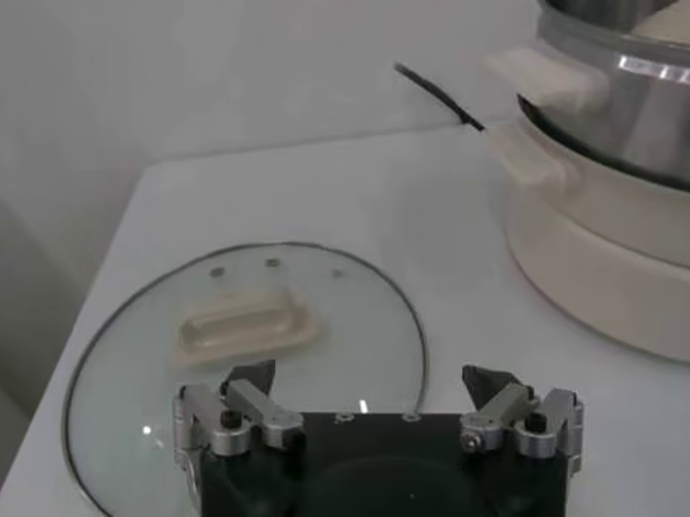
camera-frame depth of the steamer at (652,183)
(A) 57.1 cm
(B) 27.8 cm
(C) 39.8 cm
(B)

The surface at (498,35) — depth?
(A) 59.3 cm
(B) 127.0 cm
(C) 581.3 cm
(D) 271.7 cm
(A)

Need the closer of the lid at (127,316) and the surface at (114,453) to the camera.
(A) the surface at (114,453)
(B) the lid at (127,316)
(A)

